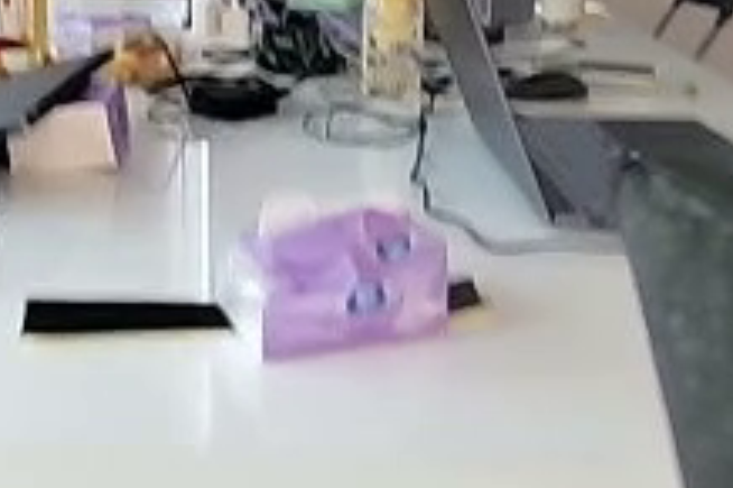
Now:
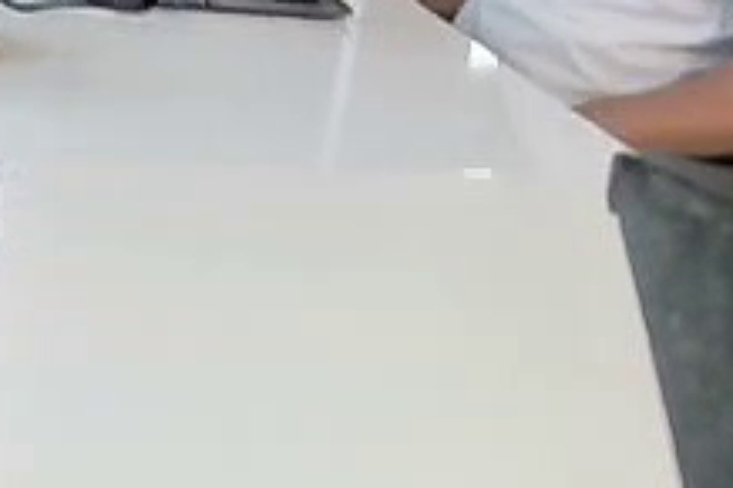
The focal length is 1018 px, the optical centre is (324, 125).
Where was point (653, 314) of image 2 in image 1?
on the gripper
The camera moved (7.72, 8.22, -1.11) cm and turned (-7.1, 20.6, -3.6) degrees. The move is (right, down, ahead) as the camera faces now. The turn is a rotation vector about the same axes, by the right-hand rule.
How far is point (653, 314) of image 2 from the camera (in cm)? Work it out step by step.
In image 1: it moves with the camera, so can't triangulate
Estimated depth ≈ 9.5 cm
